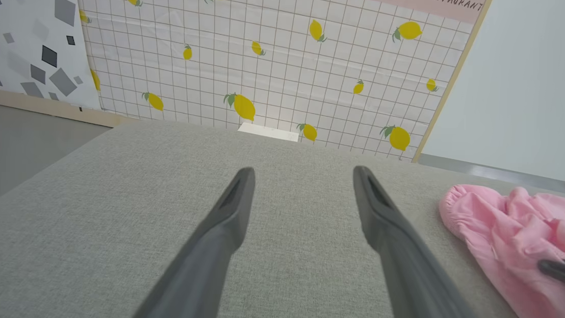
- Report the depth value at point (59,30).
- It's 82.6 centimeters away.
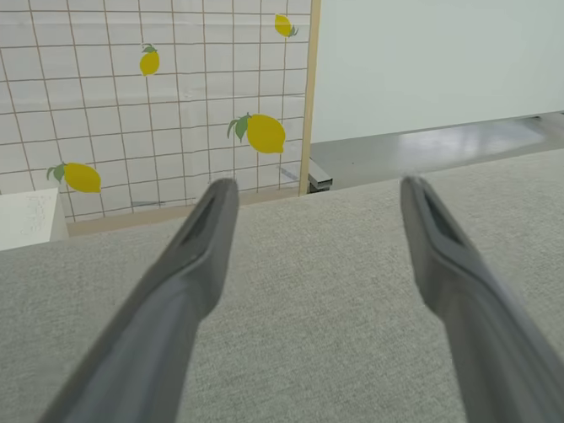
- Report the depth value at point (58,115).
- It's 64.2 centimeters away.
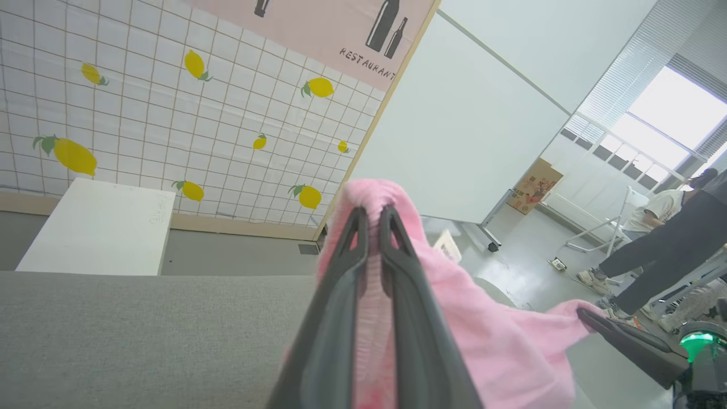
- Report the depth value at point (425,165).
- It's 125.2 centimeters away.
